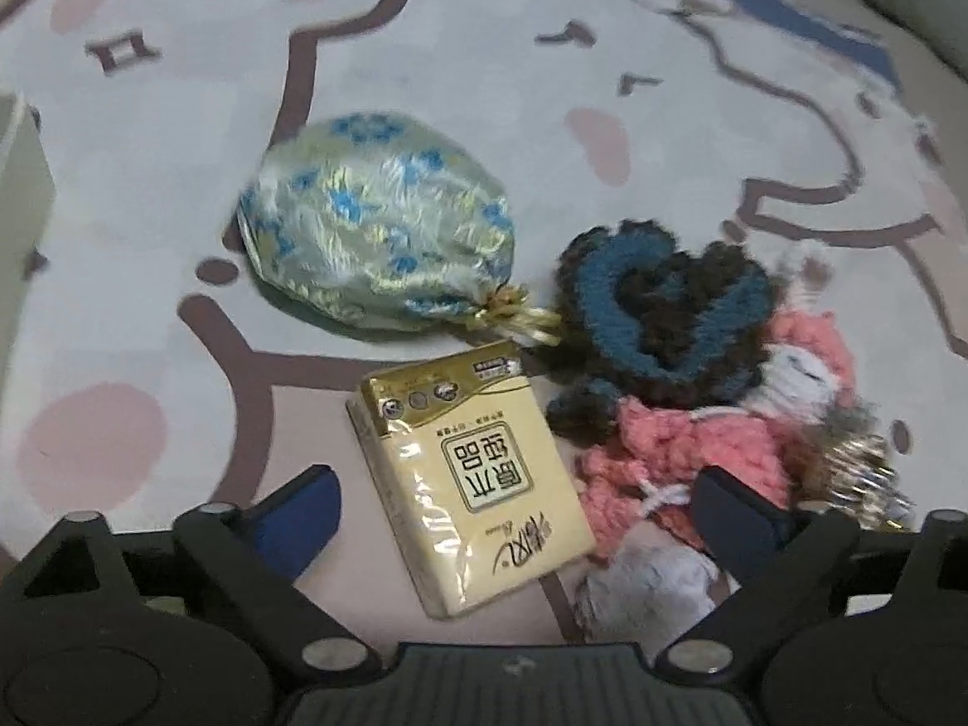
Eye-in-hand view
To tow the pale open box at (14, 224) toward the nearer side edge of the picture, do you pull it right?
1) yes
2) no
2) no
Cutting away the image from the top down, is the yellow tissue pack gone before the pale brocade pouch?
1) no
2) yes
1) no
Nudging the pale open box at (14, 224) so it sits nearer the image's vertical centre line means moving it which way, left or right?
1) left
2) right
2) right
